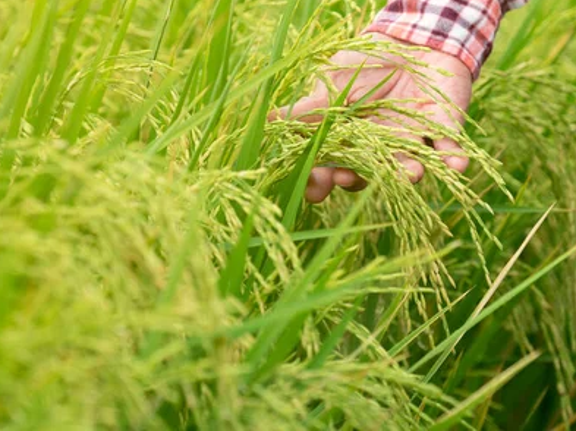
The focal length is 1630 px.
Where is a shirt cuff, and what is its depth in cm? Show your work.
Location: (441, 15)
Edges: (389, 2), (496, 30)
Size in the image = √((496 - 389)² + (30 - 2)²) = 111 px
Physical size ≈ 9.0 cm
Distance from the camera = focal length × physical size / size in the image = 1630 × 9.0 / 111 = 132.2 cm
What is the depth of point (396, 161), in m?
1.154
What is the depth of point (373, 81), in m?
1.302
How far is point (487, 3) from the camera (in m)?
1.346
